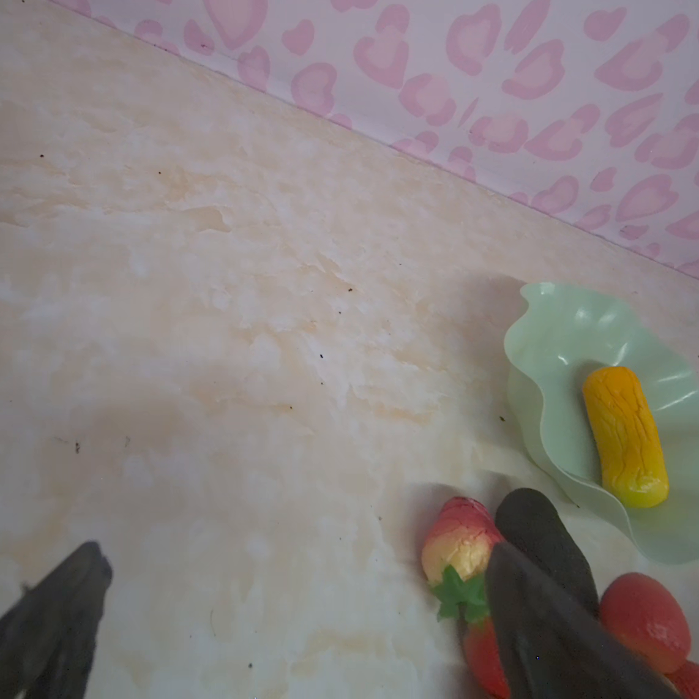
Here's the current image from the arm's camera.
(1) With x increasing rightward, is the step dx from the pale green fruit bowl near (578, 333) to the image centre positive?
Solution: no
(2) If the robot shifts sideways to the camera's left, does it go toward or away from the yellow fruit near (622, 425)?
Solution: away from
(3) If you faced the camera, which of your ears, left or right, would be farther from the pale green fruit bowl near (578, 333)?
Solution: right
